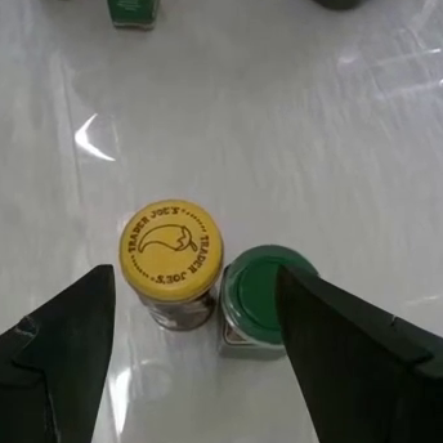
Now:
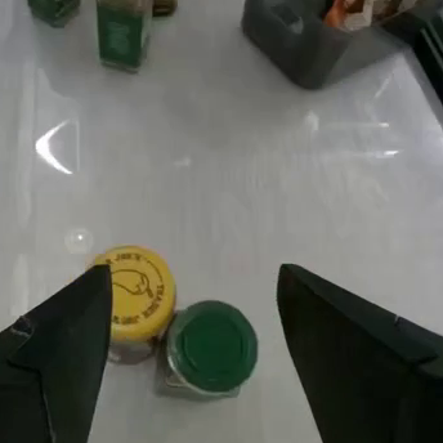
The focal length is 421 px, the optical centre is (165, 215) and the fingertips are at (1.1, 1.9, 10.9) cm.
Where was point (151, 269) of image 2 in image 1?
[192, 221]
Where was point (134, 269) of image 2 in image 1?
[173, 224]
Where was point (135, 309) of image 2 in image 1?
[180, 265]
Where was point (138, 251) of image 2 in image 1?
[175, 204]
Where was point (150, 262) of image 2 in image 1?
[189, 213]
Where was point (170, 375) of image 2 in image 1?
[230, 332]
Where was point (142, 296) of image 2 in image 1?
[185, 251]
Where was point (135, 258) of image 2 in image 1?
[173, 211]
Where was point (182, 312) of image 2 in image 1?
[232, 262]
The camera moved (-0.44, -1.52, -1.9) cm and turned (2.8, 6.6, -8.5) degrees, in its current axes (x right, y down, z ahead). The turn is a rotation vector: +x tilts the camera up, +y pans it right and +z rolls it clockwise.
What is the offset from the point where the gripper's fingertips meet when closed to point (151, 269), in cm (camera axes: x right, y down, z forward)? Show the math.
In image 1: (192, 221)
Lens distortion: small
With the camera's turn undone = (192, 221) rotated by (-2.8, -6.6, 8.5) degrees = (141, 242)
Parallax in y = 242 - 269 = -27 px
Pixels from centre = 242 - 215 = 27 px
Depth = (focal length × move down - pixels from centre × move ahead) / parallax = (421 × (-1.52) - 27 × (-1.9)) / (-27) = (-639.92 - (-51.3)) / (-27) = -588.62 / (-27) = 21.8 cm
Right of the camera = (x - centre x) × depth / focal length = (151 - 165) × 21.8 / 421 = -0.7 cm
Down from the camera = (y - centre y) × depth / focal length = (269 - 215) × 21.8 / 421 = 2.8 cm
From the fingertips = (right, down, depth) - fingertips = (-0.7, 2.8, 21.8) - (1.1, 1.9, 10.9) = (-1.8, 0.9, 10.9) cm
Between the fingers? no
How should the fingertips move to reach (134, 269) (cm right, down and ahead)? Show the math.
In image 1: (173, 224)
Lens distortion: small
With the camera's turn undone = (173, 224) rotated by (-2.8, -6.6, 8.5) degrees = (122, 242)
Parallax in y = 242 - 269 = -27 px
Pixels from centre = 242 - 215 = 27 px
Depth = (focal length × move down - pixels from centre × move ahead) / parallax = (421 × (-1.52) - 27 × (-1.9)) / (-27) = (-639.92 - (-51.3)) / (-27) = -588.62 / (-27) = 21.8 cm
Right of the camera = (x - centre x) × depth / focal length = (134 - 165) × 21.8 / 421 = -1.6 cm
Down from the camera = (y - centre y) × depth / focal length = (269 - 215) × 21.8 / 421 = 2.8 cm
From the fingertips = (right, down, depth) - fingertips = (-1.6, 2.8, 21.8) - (1.1, 1.9, 10.9) = (-2.7, 0.9, 10.9) cm
Between the fingers? no
